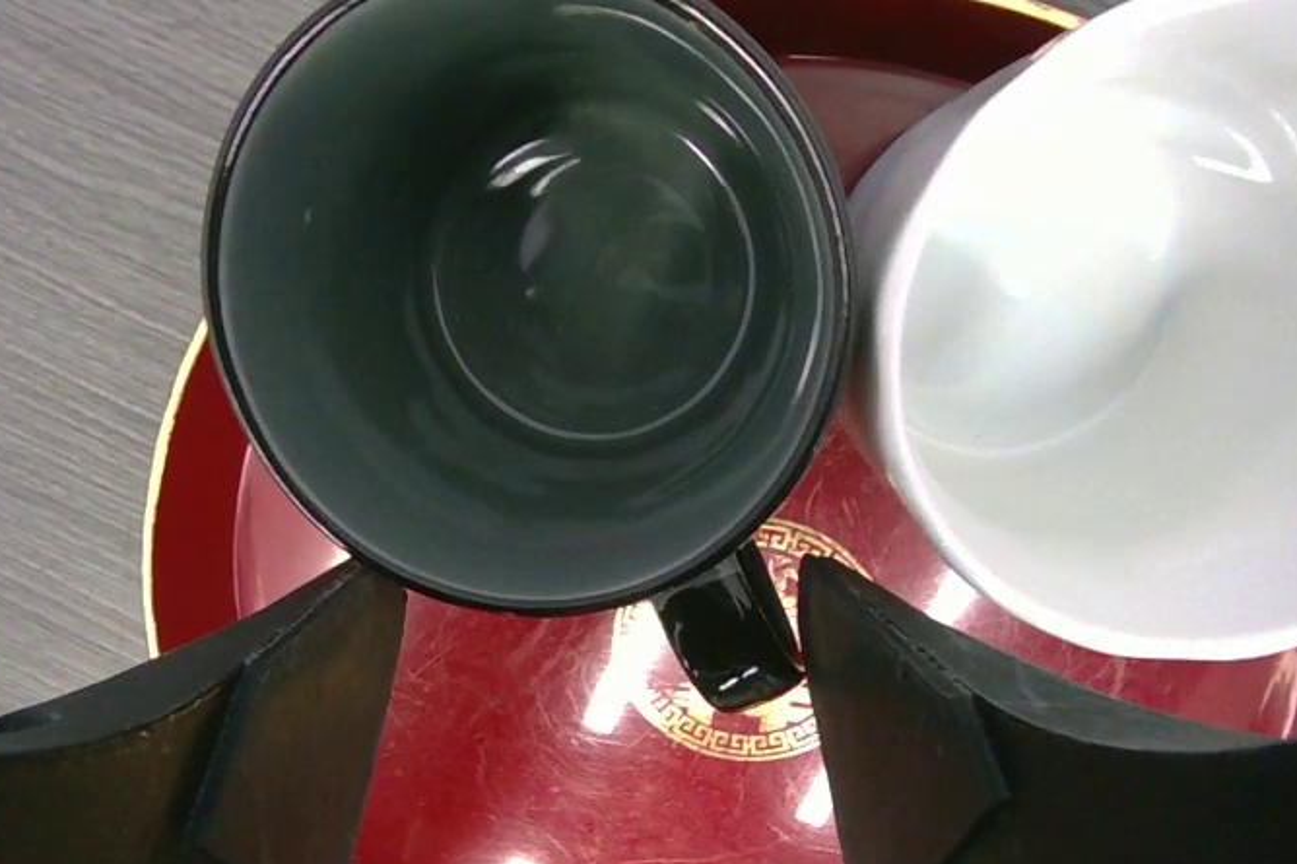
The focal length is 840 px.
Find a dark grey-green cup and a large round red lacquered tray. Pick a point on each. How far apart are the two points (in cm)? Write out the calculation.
Dark grey-green cup: at (529, 286), depth ≈ 15.5 cm
Large round red lacquered tray: at (585, 806), depth ≈ 23.7 cm
Difference across the image ≈ 12.9 cm
Depth difference = 23.7 - 15.5 = 8.2 cm
Straight-line distance = √(difference across the image² + depth difference²) = √(12.9² + 8.2²) = 15.3 cm
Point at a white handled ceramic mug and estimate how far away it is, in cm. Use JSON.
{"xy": [1088, 253], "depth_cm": 17.3}
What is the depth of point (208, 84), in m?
0.197
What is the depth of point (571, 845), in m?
0.241
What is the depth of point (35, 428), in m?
0.226
